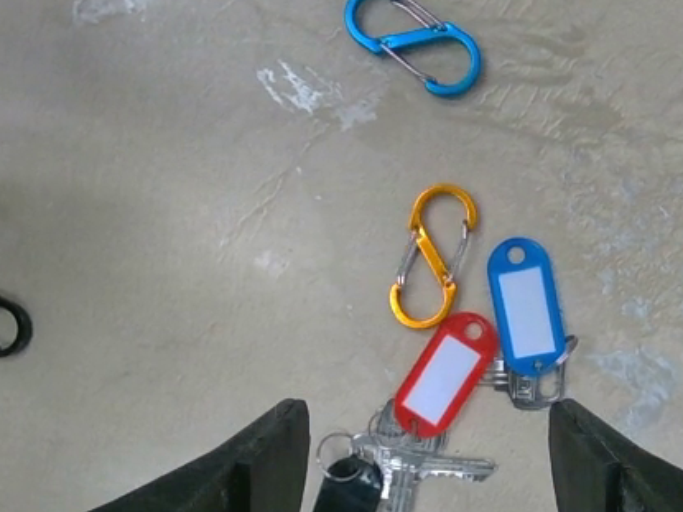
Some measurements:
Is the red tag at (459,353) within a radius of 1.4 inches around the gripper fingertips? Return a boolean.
false

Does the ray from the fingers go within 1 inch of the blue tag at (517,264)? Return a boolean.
false

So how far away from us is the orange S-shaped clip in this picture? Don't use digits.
nine inches

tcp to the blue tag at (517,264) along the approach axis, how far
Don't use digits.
three inches

